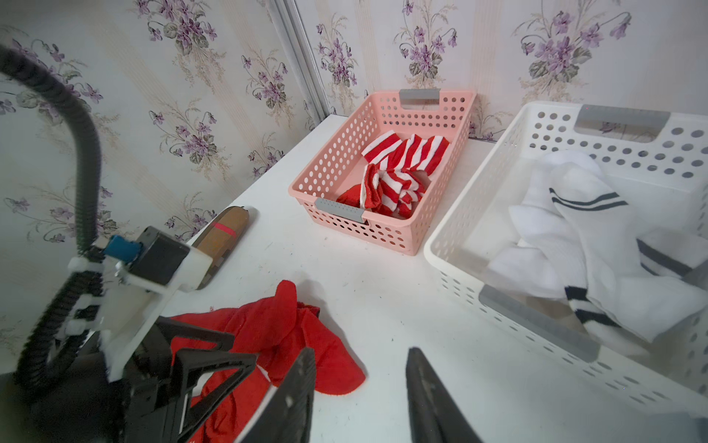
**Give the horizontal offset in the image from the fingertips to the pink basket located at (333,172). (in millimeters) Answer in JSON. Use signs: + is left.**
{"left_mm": 47}

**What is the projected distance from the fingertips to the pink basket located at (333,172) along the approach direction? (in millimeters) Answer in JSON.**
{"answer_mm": 389}

